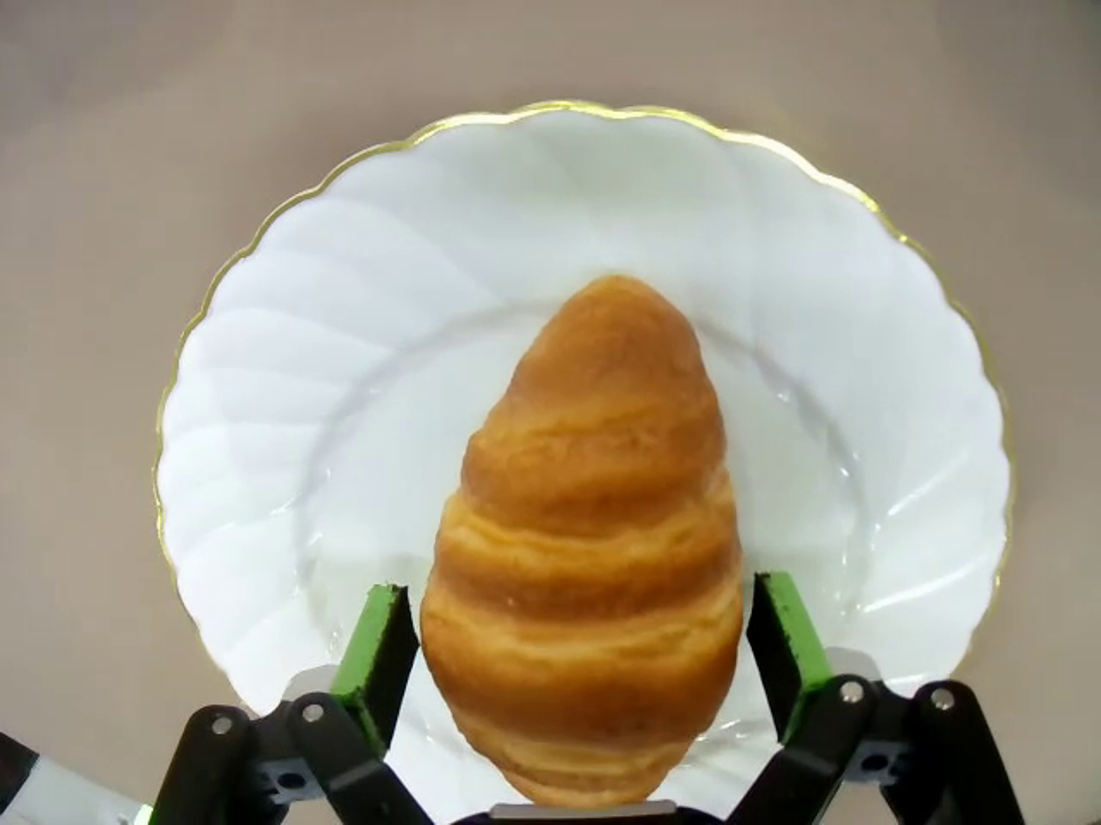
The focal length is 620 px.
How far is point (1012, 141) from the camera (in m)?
0.101
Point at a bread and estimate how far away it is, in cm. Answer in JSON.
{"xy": [589, 550], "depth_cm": 10.2}
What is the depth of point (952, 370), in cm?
10.7
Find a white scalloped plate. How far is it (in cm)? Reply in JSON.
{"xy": [346, 344], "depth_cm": 11.9}
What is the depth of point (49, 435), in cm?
15.0
